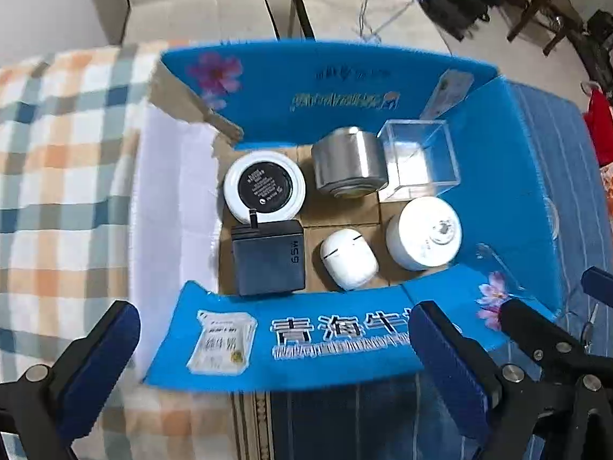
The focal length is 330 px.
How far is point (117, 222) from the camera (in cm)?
27.8
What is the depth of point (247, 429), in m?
0.236
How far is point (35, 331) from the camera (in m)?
0.245
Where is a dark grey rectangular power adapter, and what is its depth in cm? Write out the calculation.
Pixel: (268, 252)
Endpoints: (266, 222), (272, 293)
Span in the image = sqrt((272 - 266)^2 + (293 - 222)^2) = 71 px
True span ≈ 5.4 cm
Depth = focal length * true span / span in the image = 330 * 5.4 / 71 = 25.1 cm
